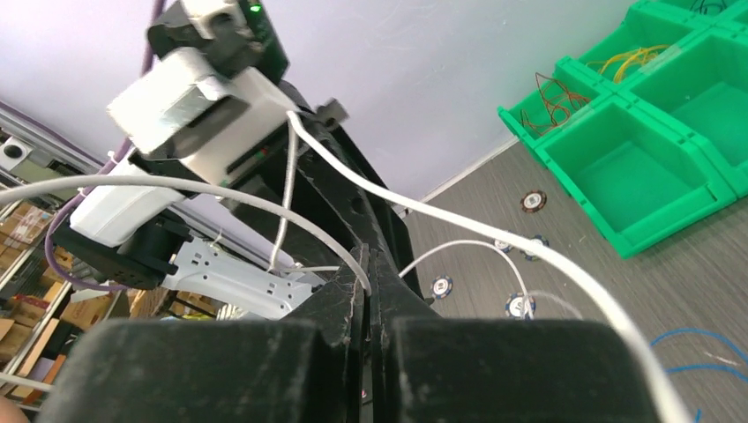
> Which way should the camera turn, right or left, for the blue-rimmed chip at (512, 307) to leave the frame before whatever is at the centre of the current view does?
left
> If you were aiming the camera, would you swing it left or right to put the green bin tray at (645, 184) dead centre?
right
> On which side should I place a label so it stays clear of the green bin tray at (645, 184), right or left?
left
